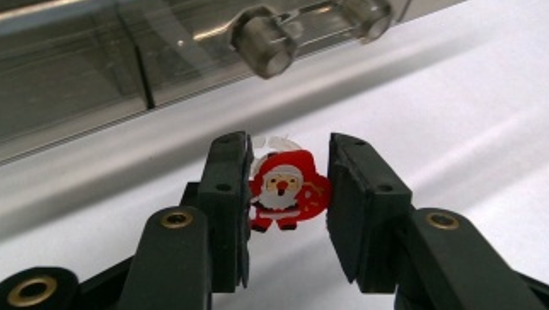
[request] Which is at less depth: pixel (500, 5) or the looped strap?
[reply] Looped strap not found
[request] Which sits in front relative to the camera, pixel (24, 242) or the two-knobbed handle?
[reply] The two-knobbed handle
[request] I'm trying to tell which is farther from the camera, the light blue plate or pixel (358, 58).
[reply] Light blue plate not visible
[request] Estimate, in the real 3D scene, the distance from pixel (290, 7) to pixel (531, 155). Give it in millimetres.
[reply] 150 millimeters
